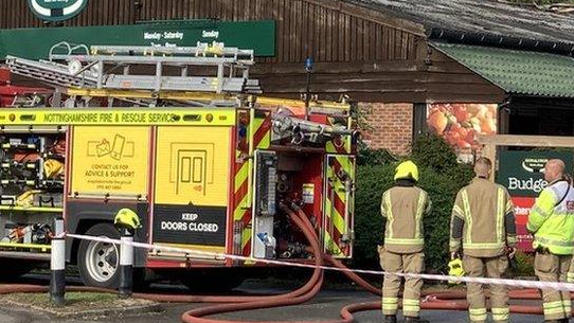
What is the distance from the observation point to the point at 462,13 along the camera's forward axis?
103 feet

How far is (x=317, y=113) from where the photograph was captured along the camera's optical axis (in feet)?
54.4

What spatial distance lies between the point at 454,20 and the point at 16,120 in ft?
46.0

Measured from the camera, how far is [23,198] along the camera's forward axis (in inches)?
666

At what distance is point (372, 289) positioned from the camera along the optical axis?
1626 cm

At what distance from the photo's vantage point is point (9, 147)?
1699 cm

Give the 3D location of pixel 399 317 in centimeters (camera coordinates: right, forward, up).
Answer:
(119, 1446, -164)

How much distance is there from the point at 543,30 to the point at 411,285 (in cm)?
1833

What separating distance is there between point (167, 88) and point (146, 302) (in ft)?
9.76

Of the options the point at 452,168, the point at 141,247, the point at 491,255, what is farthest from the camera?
the point at 452,168

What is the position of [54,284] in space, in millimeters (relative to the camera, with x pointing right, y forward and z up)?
(-2439, 14441, -1289)

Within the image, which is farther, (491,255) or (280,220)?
(280,220)

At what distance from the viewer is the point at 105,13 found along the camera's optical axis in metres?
31.5

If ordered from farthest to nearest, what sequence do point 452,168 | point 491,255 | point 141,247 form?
point 452,168 → point 141,247 → point 491,255

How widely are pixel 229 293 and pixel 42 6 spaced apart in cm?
1687

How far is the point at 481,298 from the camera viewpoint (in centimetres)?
1316

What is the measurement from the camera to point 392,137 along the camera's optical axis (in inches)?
1056

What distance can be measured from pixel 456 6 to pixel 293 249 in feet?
59.3

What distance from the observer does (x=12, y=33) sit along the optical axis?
32.9 metres

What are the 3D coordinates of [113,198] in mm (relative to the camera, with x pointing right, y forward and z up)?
(-2014, 15989, -431)

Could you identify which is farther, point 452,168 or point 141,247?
point 452,168

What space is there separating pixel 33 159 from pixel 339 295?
4153mm
